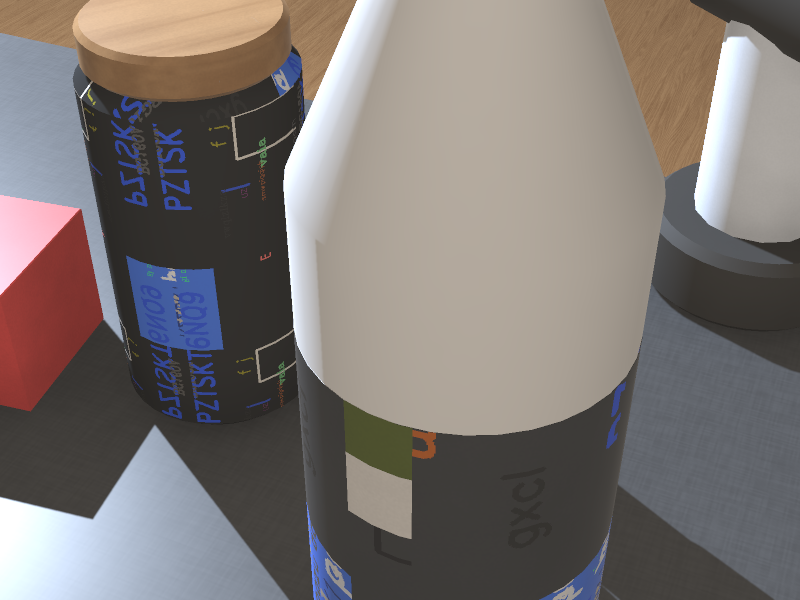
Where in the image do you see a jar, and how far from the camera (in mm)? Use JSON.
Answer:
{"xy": [195, 195], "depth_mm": 368}

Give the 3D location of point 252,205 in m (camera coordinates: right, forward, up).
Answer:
(-0.049, 0.378, 0.031)

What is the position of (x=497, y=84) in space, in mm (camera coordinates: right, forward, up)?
(16, 192, 36)

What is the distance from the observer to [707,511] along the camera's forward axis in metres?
0.40

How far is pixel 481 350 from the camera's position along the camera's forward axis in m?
0.21

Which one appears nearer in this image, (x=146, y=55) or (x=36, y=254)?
(x=146, y=55)

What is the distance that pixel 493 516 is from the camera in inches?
9.34

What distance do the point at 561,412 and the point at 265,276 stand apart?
0.633 ft

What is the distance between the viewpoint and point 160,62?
34.3cm

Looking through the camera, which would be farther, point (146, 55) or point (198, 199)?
point (198, 199)

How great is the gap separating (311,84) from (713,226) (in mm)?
1784

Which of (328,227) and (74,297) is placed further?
(74,297)

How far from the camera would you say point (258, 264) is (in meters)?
0.39

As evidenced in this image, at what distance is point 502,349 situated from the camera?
209 millimetres

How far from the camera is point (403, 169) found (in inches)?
7.81

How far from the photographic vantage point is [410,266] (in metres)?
0.20

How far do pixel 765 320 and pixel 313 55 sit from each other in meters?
1.92

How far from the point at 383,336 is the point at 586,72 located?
0.06 meters
